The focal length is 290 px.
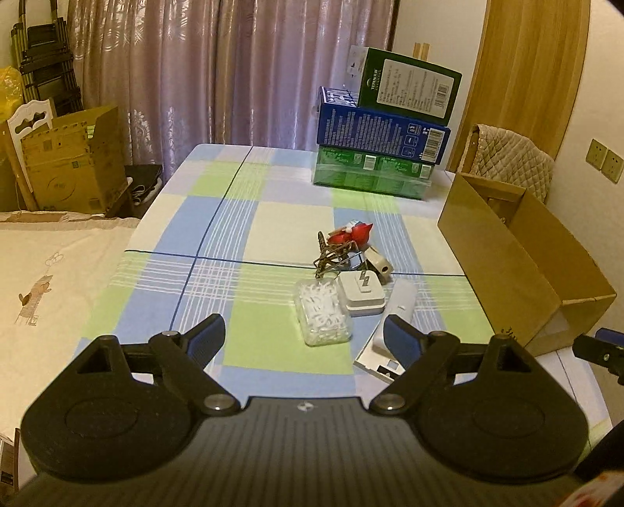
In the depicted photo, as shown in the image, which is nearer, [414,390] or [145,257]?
[414,390]

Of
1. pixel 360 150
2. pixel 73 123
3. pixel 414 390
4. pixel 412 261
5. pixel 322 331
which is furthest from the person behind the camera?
pixel 73 123

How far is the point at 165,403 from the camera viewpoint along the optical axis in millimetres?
55

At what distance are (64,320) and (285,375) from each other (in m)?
0.687

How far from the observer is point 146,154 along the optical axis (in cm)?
156.4

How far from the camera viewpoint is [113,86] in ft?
4.038

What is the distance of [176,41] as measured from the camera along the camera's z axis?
3.730 feet

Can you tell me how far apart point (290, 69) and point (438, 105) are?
108.0 centimetres

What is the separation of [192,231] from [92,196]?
81.3 centimetres

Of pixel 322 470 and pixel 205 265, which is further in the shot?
pixel 205 265

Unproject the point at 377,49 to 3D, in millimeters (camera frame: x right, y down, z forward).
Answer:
(134, -371, 441)

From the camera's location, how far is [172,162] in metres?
1.606

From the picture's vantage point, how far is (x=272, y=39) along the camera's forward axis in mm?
1203

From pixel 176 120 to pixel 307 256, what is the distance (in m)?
1.448

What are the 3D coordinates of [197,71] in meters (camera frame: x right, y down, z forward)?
(-0.579, -0.947, 1.279)

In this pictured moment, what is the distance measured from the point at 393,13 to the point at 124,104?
61.98 inches

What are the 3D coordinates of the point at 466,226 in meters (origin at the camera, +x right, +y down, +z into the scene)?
(0.289, -0.039, 0.466)

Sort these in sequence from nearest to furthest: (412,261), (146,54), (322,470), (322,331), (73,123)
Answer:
(322,470), (322,331), (412,261), (73,123), (146,54)

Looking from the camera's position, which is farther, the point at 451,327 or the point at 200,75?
the point at 200,75

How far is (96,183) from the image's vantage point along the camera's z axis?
0.894 m

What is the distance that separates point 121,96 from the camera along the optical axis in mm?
1281

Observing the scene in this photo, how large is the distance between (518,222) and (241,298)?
617 mm

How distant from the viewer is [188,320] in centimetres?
33.7
